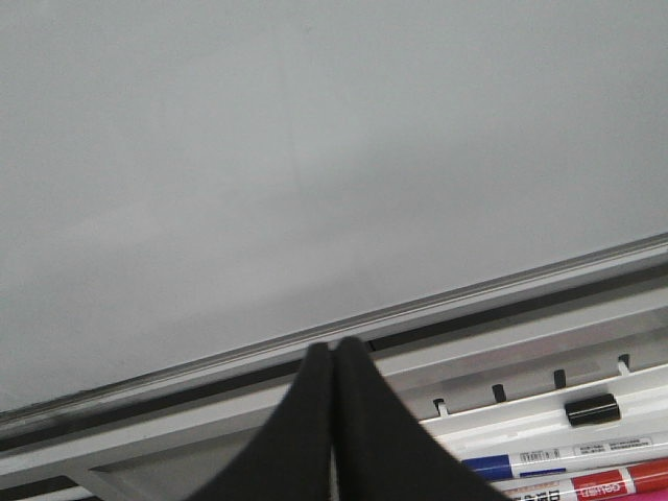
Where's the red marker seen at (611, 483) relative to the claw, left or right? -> right
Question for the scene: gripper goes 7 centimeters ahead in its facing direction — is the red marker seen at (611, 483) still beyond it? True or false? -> true
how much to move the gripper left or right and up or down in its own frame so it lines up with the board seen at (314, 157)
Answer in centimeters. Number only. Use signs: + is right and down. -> (-0.9, -2.4)
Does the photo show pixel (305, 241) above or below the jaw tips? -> above
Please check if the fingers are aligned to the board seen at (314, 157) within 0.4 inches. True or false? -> false
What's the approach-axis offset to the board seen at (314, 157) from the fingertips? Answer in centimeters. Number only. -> 13.3
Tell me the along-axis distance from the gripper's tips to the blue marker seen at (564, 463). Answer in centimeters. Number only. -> 14.4
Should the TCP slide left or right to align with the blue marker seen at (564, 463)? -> right
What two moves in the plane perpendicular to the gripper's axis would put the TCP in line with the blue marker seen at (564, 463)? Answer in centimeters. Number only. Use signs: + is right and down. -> (13.9, 16.6)
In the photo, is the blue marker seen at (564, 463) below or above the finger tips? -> below
